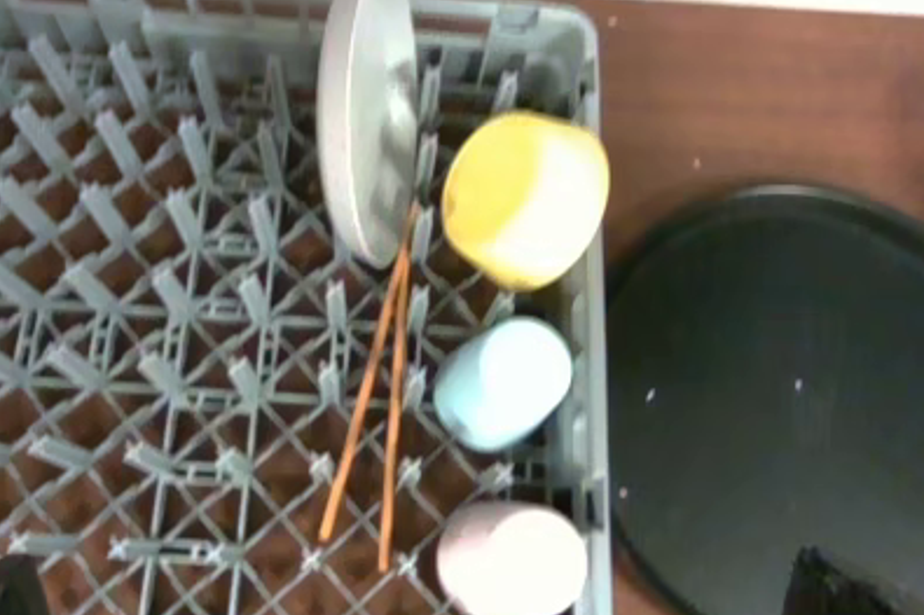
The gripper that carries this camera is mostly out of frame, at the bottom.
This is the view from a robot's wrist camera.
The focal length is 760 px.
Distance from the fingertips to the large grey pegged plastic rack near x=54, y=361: 43.9 cm.
